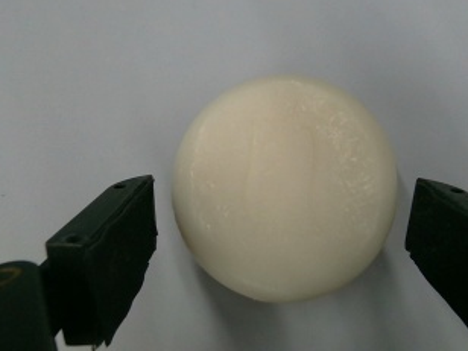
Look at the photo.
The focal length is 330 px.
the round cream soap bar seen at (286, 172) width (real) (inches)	2.5
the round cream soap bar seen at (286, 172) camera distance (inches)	3.6
